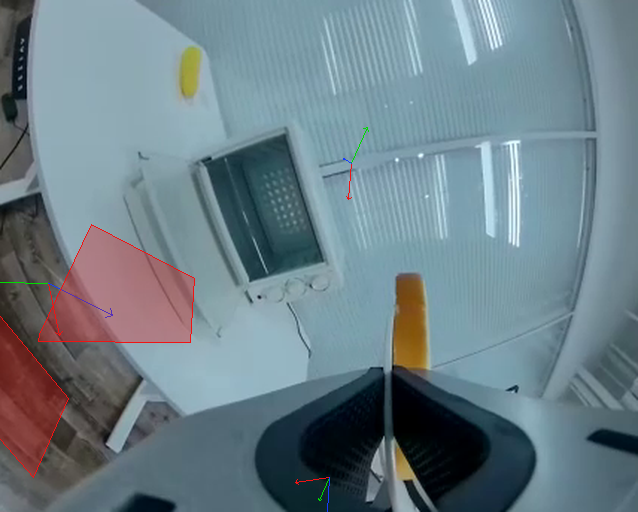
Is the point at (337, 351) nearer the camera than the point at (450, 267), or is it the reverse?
the point at (450, 267)

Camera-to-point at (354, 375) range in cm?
approx. 9.2 centimeters

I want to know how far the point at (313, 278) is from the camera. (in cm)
approx. 56.0 centimeters

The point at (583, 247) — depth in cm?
approx. 64.6 centimeters

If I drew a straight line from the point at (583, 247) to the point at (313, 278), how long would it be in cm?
approx. 134.2 centimeters

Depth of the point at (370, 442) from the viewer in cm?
approx. 8.6 centimeters

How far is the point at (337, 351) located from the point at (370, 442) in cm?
approx. 100.1 centimeters

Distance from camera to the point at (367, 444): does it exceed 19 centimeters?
no

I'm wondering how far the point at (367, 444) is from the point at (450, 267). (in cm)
approx. 87.6 centimeters

